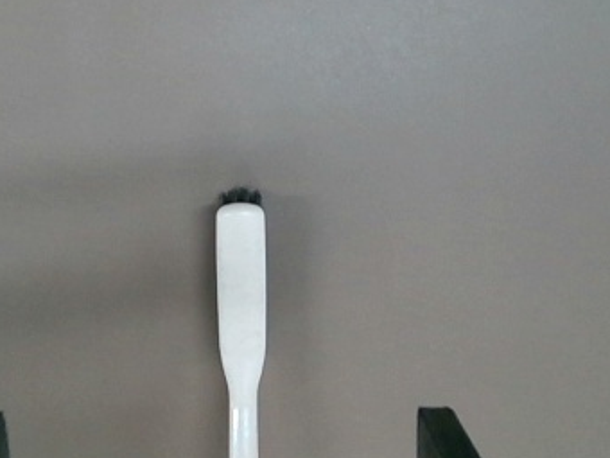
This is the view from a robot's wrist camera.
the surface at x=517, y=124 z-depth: 59.6 centimeters
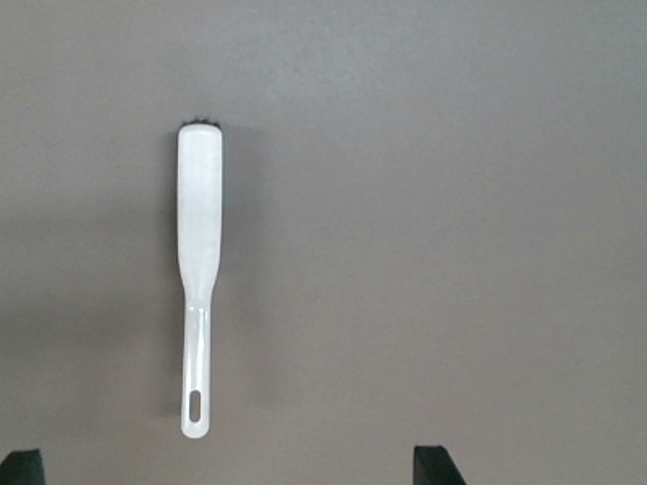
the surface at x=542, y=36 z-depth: 62.0 centimeters
